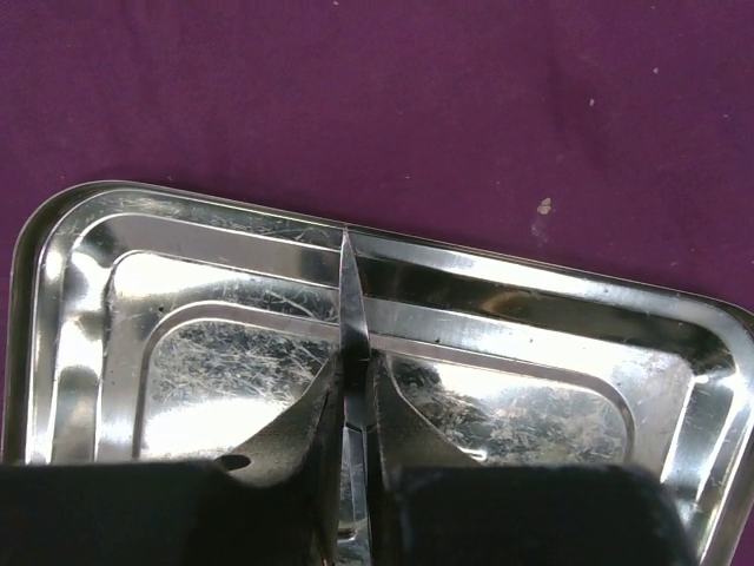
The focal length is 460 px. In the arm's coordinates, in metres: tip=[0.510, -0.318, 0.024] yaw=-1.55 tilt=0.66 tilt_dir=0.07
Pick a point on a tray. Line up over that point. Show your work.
Tray: at (173, 313)
Going straight down, the gripper lands at: (359, 360)
Gap right in the picture ≈ -0.061 m
Gap up in the picture ≈ 0.015 m
Picture right, in the arm's axes = (cos(yaw), sin(yaw)) = (cos(-1.55), sin(-1.55)) = (0.021, -1.000)
Picture up, in the arm's axes = (-sin(yaw), cos(yaw)) = (1.000, 0.021)
Move = gap right × picture right + gap up × picture up = -0.061 × (0.021, -1.000) + 0.015 × (1.000, 0.021) = (0.014, 0.061) m
New position = tip + move = (0.510, -0.318) + (0.014, 0.061) = (0.524, -0.257) m
Distance to move = √(0.014² + 0.061²) = 0.063 m
Lined up before the move (within 0.02 m)? 0.063 ≥ 0.02, so no
